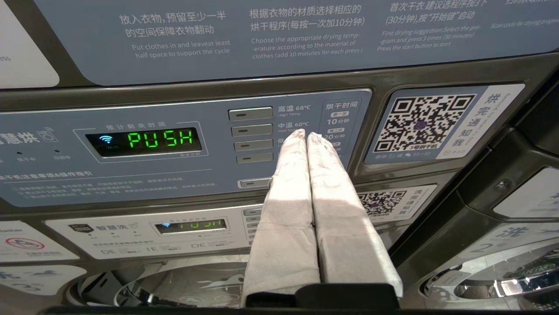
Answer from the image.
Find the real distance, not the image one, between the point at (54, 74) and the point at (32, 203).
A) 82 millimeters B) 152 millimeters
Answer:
B
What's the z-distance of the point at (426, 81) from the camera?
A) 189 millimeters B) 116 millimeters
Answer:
A
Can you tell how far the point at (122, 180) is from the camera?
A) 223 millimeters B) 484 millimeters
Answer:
A
